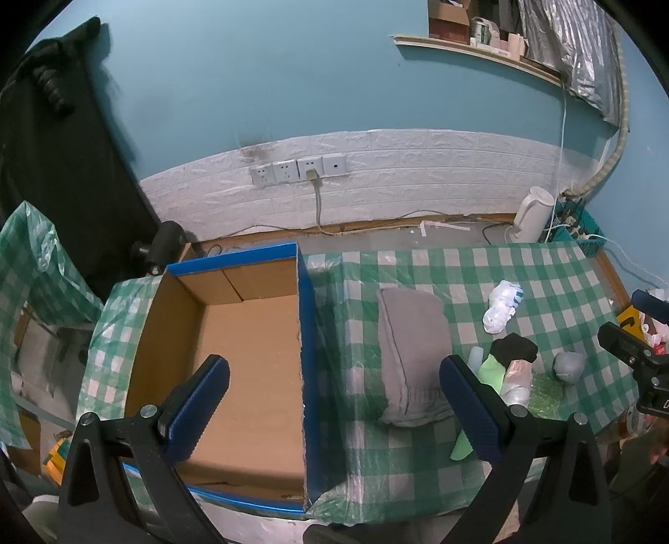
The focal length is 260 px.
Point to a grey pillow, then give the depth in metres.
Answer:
[412,356], 0.287 metres

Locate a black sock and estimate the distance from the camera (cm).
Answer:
(514, 350), 27.9 cm

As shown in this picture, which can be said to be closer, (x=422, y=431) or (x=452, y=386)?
(x=452, y=386)

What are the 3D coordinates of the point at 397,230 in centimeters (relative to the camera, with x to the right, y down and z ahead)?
(26.4, -21.1, 101.2)

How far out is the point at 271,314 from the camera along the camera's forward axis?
40.3 cm

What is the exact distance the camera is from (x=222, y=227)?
1005mm

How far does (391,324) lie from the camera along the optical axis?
331 millimetres

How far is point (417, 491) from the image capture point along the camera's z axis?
21.3 centimetres

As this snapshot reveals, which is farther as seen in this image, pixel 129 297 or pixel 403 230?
pixel 403 230

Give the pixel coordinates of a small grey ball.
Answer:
(568, 366)

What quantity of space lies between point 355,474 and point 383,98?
0.879 meters

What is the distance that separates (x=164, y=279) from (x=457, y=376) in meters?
0.401

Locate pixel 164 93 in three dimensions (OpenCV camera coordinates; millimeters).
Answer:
(-545, -608, 521)

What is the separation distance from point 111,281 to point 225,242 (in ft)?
1.760

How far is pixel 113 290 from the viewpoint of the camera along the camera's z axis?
458 millimetres

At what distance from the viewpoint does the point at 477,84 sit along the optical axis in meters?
0.540

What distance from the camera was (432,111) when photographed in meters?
0.647

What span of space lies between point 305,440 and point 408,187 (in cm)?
90.9

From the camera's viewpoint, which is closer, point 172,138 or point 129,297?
point 129,297

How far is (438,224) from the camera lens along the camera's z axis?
3.288ft

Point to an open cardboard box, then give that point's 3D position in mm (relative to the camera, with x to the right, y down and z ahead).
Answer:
(247, 368), at (-127, 128, 351)
